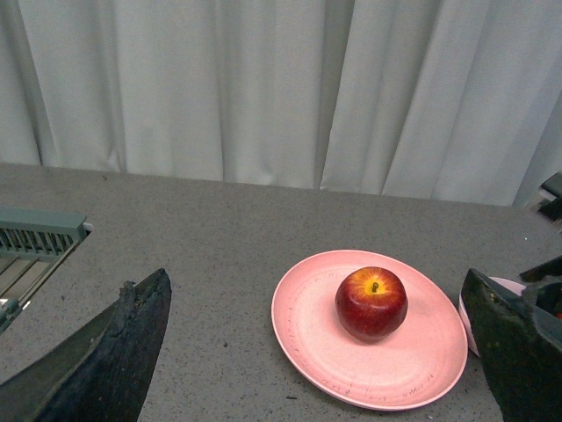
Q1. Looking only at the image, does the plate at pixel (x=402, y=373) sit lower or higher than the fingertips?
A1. lower

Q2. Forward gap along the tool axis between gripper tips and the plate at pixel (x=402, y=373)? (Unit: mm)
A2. 166 millimetres

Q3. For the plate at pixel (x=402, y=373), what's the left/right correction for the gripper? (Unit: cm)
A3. 12.4 centimetres right

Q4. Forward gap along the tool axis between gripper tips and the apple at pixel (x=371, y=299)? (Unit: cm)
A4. 20.2 centimetres

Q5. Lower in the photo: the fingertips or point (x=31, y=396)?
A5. point (x=31, y=396)

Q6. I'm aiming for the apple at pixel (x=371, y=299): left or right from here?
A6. right

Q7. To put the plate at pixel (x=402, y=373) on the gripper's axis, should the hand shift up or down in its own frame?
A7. down

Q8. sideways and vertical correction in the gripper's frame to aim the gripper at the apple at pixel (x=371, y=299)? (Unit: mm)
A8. 88 millimetres right and 199 millimetres down

